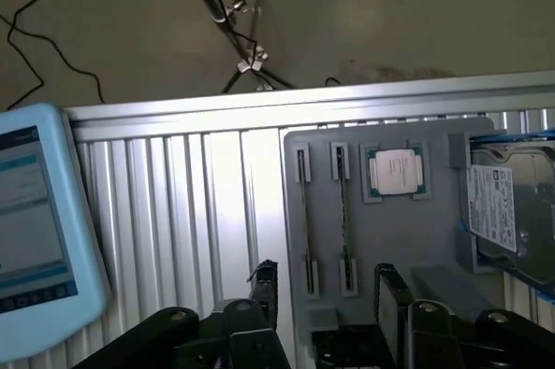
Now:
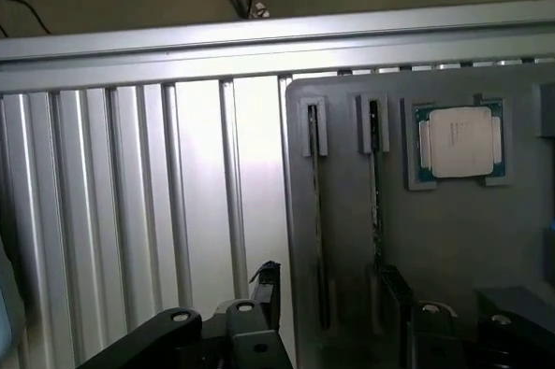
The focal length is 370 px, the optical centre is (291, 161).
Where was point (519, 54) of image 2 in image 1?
[436, 113]
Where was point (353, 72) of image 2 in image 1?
[327, 125]
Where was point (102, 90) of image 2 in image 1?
[160, 138]
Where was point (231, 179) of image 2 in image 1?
[247, 199]
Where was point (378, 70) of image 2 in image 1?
[344, 124]
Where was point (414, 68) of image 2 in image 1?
[367, 123]
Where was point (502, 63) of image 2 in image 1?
[425, 119]
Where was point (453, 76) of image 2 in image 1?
[390, 129]
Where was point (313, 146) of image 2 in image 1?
[301, 176]
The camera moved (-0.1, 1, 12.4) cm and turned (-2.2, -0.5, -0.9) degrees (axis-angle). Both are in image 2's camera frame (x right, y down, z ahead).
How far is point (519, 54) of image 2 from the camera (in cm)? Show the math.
Match in image 1: (436, 113)
Lens distortion: small
Corrected for the turn = (436, 113) rotated by (2.2, 0.5, 0.9) degrees = (441, 101)
Shift in x = 441 - 519 = -78 px
Pixels from centre = 441 - 291 = 150 px
Depth = (focal length * move right - pixels from centre * move ahead) / shift = (370 * (-0.1) - 150 * 12.4) / (-78) = (-37 - 1860) / (-78) = -1897 / (-78) = 24.3 cm
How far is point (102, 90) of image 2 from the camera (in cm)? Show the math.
Match in image 1: (160, 138)
Lens distortion: small
Corrected for the turn = (160, 138) rotated by (2.2, 0.5, 0.9) degrees = (164, 122)
Shift in x = 164 - 102 = 62 px
Pixels from centre = 164 - 291 = -127 px
Depth = (focal length * move right - pixels from centre * move ahead) / shift = (370 * (-0.1) - (-127) * 12.4) / 62 = (-37 - (-1574.8)) / 62 = 1537.8 / 62 = 24.8 cm
